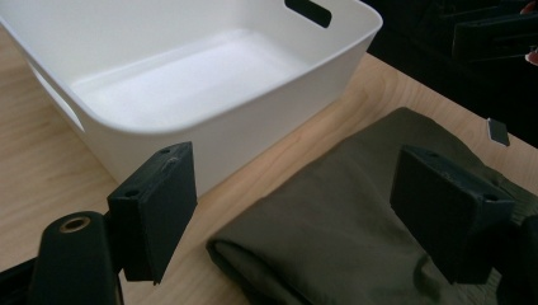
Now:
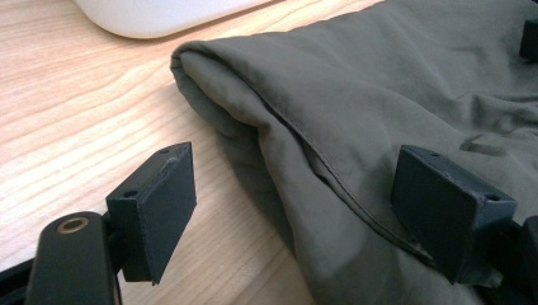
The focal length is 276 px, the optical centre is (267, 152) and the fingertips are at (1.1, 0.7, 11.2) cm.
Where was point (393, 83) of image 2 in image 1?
[362, 217]
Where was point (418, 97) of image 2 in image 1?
[379, 227]
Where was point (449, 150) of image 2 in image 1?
[405, 278]
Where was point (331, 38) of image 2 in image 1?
[311, 186]
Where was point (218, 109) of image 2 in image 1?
[244, 278]
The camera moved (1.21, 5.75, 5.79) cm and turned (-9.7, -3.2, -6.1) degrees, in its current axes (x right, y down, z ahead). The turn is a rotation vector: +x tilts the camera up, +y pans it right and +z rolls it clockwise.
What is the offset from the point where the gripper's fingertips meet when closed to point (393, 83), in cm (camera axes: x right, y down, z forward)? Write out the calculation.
Match in image 1: (362, 217)
Lens distortion: small
Without the rotation = (362, 217) rotated by (9.7, 3.2, 6.1) degrees = (372, 180)
Disparity in y = 180 - 83 = 97 px
Pixels from centre = 180 - 152 = 28 px
Depth = (focal length * move down - pixels from centre * move ahead) / disparity = (276 * 5.75 - 28 * 5.79) / 97 = (1587 - 162.12) / 97 = 1424.88 / 97 = 14.7 cm
Right of the camera = (x - centre x) * depth / focal length = (393 - 267) * 14.7 / 276 = 6.7 cm
Down from the camera = (y - centre y) * depth / focal length = (83 - 152) * 14.7 / 276 = -3.7 cm
Offset = (right, down, depth) - fingertips = (6.7, -3.7, 14.7) - (1.1, 0.7, 11.2) = (5.6, -4.4, 3.5) cm
Between the fingers? no
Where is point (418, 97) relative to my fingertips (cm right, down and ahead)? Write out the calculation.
Match in image 1: (379, 227)
Lens distortion: small
Without the rotation = (379, 227) rotated by (9.7, 3.2, 6.1) degrees = (387, 192)
Disparity in y = 192 - 97 = 95 px
Pixels from centre = 192 - 152 = 40 px
Depth = (focal length * move down - pixels from centre * move ahead) / disparity = (276 * 5.75 - 40 * 5.79) / 95 = (1587 - 231.6) / 95 = 1355.4 / 95 = 14.3 cm
Right of the camera = (x - centre x) * depth / focal length = (418 - 267) * 14.3 / 276 = 7.8 cm
Down from the camera = (y - centre y) * depth / focal length = (97 - 152) * 14.3 / 276 = -2.8 cm
Offset = (right, down, depth) - fingertips = (7.8, -2.8, 14.3) - (1.1, 0.7, 11.2) = (6.7, -3.5, 3.1) cm
Between the fingers? no
